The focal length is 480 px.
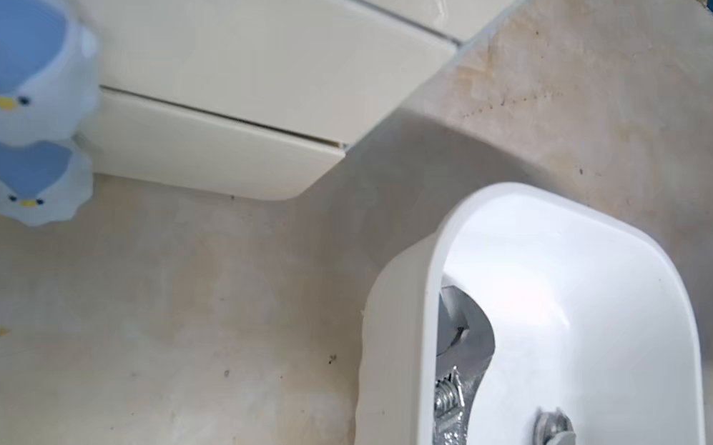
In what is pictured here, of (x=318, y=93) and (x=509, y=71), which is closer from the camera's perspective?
(x=318, y=93)

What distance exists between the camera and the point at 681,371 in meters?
0.203

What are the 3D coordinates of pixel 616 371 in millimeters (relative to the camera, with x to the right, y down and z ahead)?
(131, 71, 227)

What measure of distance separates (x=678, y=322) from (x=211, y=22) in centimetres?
22.1

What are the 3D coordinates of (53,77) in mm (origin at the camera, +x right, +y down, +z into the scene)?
(-53, -23, 93)

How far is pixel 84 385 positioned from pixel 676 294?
243 millimetres

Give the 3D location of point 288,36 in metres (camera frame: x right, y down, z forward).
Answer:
(-0.014, -0.036, 0.108)

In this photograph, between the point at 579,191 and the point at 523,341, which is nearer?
the point at 523,341

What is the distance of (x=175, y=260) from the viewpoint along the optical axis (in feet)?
0.585

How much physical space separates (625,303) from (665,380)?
0.037 meters

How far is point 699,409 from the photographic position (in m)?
0.193

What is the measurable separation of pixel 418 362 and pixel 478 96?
176 millimetres

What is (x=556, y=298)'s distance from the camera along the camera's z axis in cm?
24.5

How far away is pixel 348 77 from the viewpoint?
4.75 inches

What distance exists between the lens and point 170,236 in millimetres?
180

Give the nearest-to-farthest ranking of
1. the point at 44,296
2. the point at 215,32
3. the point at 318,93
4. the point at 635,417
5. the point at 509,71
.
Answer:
the point at 215,32 → the point at 318,93 → the point at 44,296 → the point at 635,417 → the point at 509,71

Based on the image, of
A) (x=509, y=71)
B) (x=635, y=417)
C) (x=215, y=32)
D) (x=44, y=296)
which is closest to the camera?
(x=215, y=32)

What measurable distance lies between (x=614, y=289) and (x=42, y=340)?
0.768 feet

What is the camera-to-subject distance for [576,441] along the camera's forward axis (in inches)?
9.12

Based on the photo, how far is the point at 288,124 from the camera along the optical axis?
0.463 feet

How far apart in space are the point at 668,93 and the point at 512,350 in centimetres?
27.1

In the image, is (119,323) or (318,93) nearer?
(318,93)

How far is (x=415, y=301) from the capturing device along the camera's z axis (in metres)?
0.154
